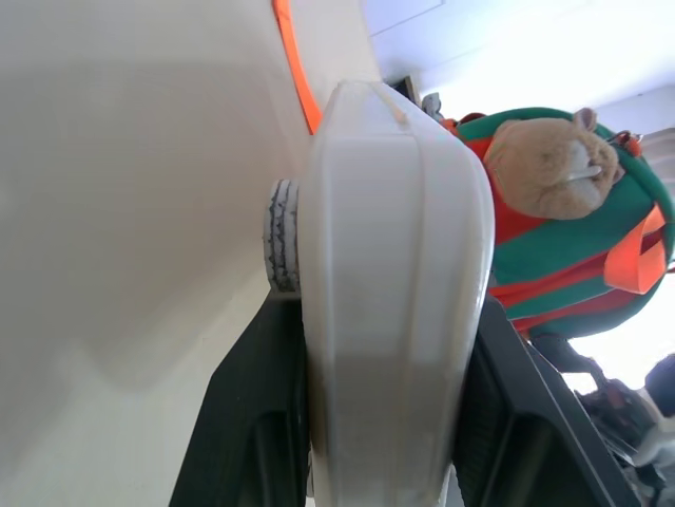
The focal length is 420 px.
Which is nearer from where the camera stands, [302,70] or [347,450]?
[347,450]

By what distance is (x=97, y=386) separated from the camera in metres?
0.107

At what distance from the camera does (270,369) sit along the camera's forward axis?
0.192 ft

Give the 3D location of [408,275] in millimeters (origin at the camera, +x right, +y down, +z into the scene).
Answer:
(9, 3, 55)

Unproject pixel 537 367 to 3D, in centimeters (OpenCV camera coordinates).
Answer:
(2.9, 1.6, 6.0)

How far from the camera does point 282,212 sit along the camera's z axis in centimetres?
7.1

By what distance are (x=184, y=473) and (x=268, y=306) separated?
2.8 cm

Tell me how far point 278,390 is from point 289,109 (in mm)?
229

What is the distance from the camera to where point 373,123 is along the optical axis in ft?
0.225

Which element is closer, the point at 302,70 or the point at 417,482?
the point at 417,482

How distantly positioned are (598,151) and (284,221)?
0.339 m

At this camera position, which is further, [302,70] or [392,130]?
[302,70]

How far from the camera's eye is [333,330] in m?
0.057

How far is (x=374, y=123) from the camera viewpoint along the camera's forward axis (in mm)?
69

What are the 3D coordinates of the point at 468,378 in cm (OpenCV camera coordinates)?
(2.0, 1.8, 6.2)

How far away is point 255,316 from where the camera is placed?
6.9 cm

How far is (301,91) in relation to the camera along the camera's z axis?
0.273m

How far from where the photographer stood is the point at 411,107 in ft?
0.281
